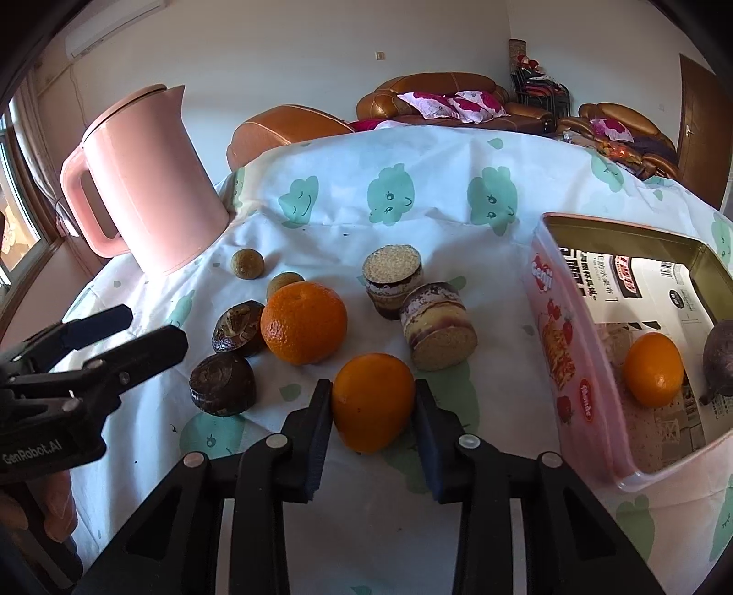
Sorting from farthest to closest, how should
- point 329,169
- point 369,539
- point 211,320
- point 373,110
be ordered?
point 373,110 → point 329,169 → point 211,320 → point 369,539

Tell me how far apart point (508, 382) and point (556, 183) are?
17.4 cm

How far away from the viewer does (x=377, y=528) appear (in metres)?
0.09

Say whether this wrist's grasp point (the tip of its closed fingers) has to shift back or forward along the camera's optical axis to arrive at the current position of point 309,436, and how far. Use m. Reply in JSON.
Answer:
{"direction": "back", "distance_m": 0.050}

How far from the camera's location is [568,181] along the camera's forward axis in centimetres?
17.0

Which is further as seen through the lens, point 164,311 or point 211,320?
point 164,311

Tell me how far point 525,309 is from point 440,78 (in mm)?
3047

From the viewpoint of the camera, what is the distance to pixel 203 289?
0.21 m

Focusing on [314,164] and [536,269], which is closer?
[536,269]

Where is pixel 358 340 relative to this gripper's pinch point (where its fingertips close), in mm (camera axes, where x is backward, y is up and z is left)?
(-27, 23, 7)

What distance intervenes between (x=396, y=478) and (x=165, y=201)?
31.9 centimetres

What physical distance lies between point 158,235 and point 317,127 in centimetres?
96.4

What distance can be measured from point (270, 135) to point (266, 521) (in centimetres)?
124.7

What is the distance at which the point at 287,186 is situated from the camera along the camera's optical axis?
266mm

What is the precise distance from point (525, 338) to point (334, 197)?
0.21 meters

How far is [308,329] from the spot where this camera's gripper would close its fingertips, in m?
0.04

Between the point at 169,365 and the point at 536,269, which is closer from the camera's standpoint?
the point at 169,365

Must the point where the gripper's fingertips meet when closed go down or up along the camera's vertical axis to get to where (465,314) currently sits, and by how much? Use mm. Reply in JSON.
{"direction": "up", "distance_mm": 37}

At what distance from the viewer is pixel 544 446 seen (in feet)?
0.32

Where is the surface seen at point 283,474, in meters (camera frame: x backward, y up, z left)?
(-0.064, -0.043, 0.023)

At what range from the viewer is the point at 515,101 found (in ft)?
8.21

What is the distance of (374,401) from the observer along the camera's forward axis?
99 mm

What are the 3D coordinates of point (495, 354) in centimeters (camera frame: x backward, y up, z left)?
(-13.3, -2.0, -6.4)

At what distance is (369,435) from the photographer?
0.10 metres

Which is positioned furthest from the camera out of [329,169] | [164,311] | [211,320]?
[329,169]

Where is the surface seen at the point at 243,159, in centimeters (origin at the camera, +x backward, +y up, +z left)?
(-130.6, 88.6, 71.5)

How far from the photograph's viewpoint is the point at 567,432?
92 mm
